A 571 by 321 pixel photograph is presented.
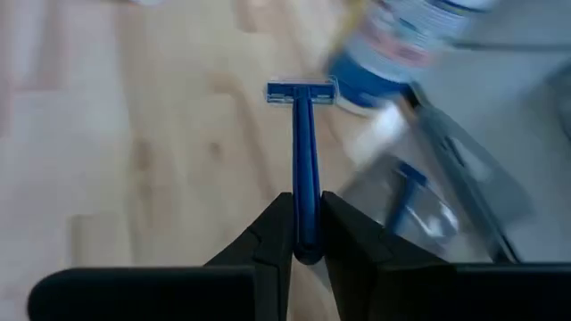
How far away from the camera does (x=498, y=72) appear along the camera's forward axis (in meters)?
2.059

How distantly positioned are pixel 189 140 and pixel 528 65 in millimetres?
2869

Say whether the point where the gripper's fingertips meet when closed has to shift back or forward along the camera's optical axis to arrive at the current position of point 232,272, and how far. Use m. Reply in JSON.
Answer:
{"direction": "back", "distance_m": 0.075}

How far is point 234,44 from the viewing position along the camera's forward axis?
0.364m

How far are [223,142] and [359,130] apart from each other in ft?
0.554

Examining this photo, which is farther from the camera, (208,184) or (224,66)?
(224,66)

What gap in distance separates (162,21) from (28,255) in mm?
276

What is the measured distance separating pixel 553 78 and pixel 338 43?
2.842 meters

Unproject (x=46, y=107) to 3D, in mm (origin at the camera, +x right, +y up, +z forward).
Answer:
(-217, 47, 263)

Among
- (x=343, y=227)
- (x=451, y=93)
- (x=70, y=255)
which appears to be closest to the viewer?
(x=343, y=227)

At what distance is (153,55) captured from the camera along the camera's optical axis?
0.322m

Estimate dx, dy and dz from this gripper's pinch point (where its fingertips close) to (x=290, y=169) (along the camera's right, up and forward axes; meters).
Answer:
(-0.004, 0.007, 0.198)

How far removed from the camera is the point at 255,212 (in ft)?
0.904

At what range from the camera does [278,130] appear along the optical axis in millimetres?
326

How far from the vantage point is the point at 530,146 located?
69.95 inches

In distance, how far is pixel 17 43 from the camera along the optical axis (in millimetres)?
282

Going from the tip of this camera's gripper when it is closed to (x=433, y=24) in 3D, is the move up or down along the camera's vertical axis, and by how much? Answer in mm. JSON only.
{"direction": "up", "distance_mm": 134}

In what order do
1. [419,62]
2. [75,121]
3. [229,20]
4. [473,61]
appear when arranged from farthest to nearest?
[473,61] → [229,20] → [419,62] → [75,121]

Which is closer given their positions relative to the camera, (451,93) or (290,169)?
(290,169)

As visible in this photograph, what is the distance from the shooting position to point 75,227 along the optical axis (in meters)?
0.228

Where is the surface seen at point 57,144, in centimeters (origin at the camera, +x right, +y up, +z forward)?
(-19.8, 1.3, 25.2)

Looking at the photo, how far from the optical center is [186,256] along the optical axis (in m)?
0.242

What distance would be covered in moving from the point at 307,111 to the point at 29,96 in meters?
0.277

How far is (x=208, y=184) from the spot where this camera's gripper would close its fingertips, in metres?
0.185

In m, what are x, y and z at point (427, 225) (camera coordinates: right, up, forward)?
(0.160, -0.074, 0.321)

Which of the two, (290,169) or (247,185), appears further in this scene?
(290,169)

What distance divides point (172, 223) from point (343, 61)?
0.796 feet
